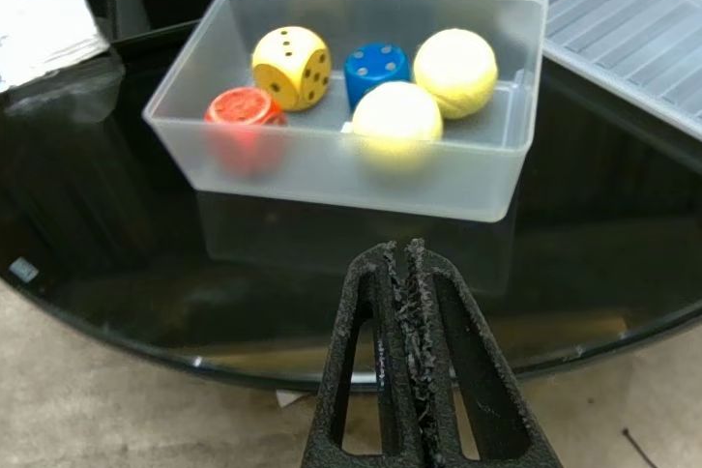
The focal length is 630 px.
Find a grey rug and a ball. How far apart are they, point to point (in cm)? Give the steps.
Grey rug: pixel (35, 430), depth ≈ 84.7 cm
Ball: pixel (456, 61), depth ≈ 44.3 cm
Offset across the image ≈ 60.2 cm
Depth offset = 84.7 − 44.3 = 40.4 cm
Distance = √(offset across the image² + depth offset²) = √(60.2² + 40.4²) = 72.5 cm
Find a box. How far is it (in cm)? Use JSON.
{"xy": [460, 184], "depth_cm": 39.4}
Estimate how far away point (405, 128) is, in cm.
40.4
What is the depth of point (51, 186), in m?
0.510
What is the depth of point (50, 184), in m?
0.510
